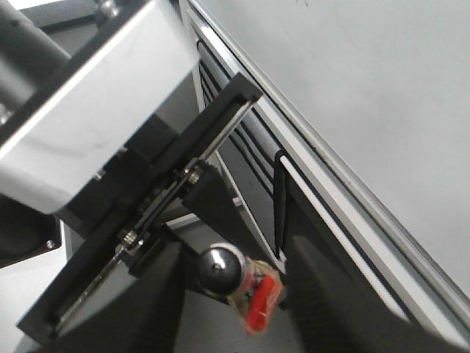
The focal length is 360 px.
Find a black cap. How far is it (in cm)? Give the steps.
Location: (219, 266)
Edges: (219, 247), (219, 293)
Span in the image = 293 − 247 = 46 px
Physical span ≈ 1.2 cm
Distance = focal length × physical span ÷ span in the image = 360 × 1.2 ÷ 46 = 9.4 cm
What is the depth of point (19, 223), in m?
0.383
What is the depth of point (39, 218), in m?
0.405
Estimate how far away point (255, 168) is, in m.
0.644
